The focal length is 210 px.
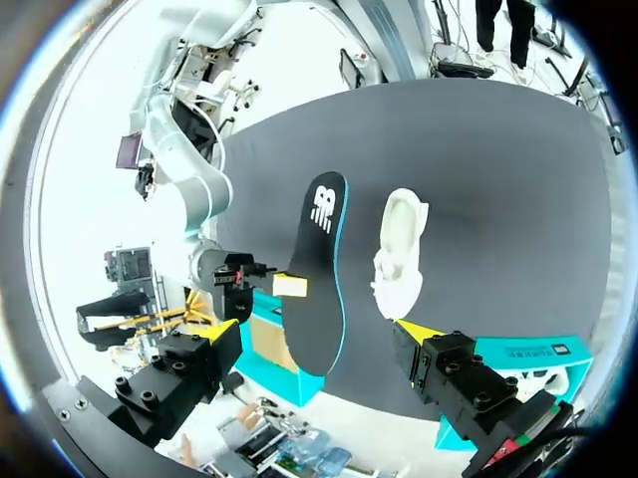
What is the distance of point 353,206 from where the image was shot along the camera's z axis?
528 millimetres

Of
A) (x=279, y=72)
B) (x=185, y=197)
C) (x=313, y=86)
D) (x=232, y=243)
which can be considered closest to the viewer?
(x=185, y=197)

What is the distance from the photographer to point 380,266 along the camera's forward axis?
1.158 ft

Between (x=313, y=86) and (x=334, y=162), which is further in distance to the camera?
(x=313, y=86)

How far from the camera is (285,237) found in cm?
65.8

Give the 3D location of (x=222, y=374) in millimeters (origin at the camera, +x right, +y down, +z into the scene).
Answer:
(-46, 63, 80)

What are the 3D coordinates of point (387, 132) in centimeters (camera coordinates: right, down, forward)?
(17.6, -28.1, 45.9)

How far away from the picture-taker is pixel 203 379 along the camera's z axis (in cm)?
6.2

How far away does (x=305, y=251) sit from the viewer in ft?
0.84

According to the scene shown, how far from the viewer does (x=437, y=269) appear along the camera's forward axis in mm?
422

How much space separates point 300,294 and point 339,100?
56.5 centimetres

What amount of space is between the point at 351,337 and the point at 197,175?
56.5 centimetres

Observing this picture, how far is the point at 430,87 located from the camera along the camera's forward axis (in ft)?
1.23

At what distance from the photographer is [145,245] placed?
1900mm

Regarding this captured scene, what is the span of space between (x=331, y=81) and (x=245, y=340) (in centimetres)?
185.7

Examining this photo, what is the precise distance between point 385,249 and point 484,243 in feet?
0.80

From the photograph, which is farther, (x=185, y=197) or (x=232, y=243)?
(x=232, y=243)

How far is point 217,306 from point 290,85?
6.672ft

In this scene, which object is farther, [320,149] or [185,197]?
[320,149]

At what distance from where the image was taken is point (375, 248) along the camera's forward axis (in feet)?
1.65

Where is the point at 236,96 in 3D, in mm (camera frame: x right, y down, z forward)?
(-977, -1795, 1951)

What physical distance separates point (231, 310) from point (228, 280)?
5.9 cm

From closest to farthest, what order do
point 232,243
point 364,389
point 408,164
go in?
point 408,164 < point 364,389 < point 232,243
